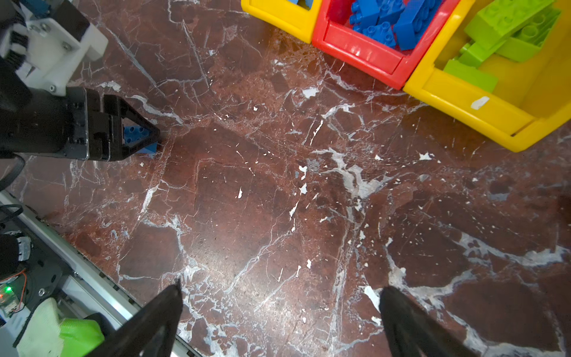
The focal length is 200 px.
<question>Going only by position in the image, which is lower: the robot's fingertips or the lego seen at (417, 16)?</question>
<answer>the robot's fingertips</answer>
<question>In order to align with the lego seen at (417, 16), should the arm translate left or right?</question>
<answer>right</answer>
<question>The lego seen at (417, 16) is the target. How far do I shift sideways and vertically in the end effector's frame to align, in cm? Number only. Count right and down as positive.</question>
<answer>(16.2, -13.9)</answer>
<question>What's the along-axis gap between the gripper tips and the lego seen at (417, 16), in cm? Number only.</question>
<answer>21.9</answer>
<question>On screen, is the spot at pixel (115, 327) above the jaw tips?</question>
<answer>no</answer>
